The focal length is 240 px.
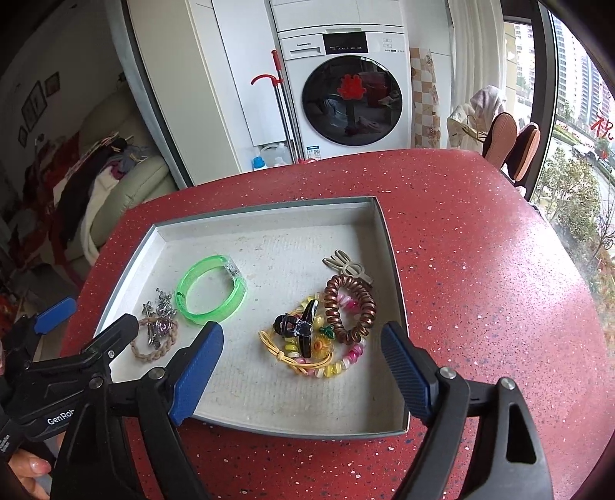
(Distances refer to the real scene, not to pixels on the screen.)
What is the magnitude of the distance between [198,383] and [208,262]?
171 millimetres

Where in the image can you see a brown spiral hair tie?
(348, 310)

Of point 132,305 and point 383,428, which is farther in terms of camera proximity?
point 132,305

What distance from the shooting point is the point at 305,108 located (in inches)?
38.03

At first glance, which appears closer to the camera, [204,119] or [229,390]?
[229,390]

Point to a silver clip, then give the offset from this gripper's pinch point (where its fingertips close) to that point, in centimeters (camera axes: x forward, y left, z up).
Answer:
[346,265], offset (8.1, -4.0, 3.4)

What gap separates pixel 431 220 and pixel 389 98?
3.357 feet

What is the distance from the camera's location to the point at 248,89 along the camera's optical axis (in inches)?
36.35

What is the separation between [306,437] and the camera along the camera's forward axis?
4.08 inches

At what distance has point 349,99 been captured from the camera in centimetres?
91.1

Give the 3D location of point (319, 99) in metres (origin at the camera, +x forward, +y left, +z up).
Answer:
(0.924, -0.085, 0.775)

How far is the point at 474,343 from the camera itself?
145mm

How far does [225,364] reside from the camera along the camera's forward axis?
17.2 cm

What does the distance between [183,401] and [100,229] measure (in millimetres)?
1055

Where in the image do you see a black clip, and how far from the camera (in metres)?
(298, 327), 0.160 metres

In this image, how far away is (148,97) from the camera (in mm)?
653

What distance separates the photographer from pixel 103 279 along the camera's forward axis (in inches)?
11.36

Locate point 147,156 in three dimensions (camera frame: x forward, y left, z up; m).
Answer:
(0.926, 0.779, 0.541)

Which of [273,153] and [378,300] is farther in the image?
[273,153]

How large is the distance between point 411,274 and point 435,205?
0.390ft
